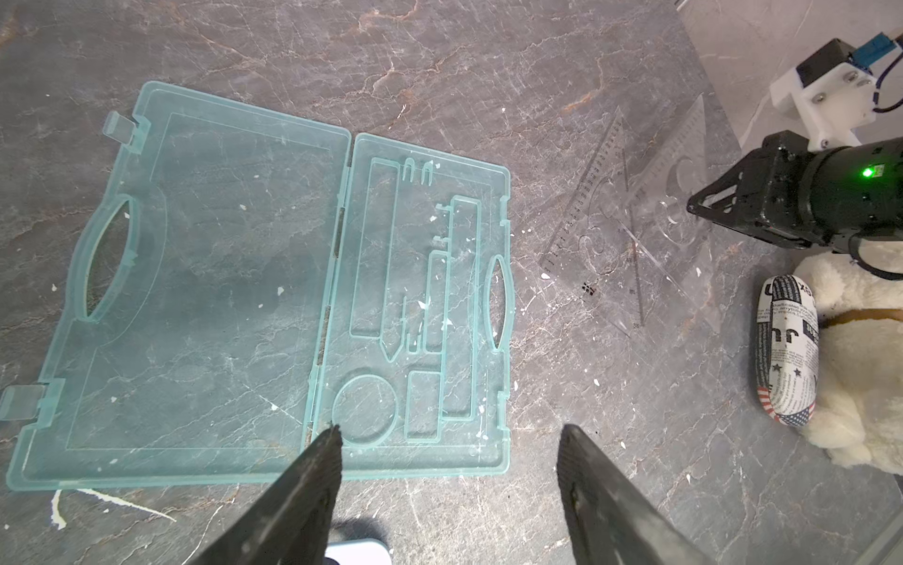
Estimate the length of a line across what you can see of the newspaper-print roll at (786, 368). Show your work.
True span ≈ 15.6 cm
Opposite edges: (786, 275), (786, 424)
Span in the image = 424 - 275 = 149 px
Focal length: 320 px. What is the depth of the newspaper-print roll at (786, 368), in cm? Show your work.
Depth = focal length * true span / span in the image = 320 * 15.6 / 149 = 33.5 cm
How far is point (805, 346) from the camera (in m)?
0.336
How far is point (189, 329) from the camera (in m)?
0.221
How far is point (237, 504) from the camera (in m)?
0.207
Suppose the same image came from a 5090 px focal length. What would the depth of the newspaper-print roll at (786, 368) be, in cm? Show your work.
Depth = focal length * true span / span in the image = 5090 * 15.6 / 149 = 532.9 cm
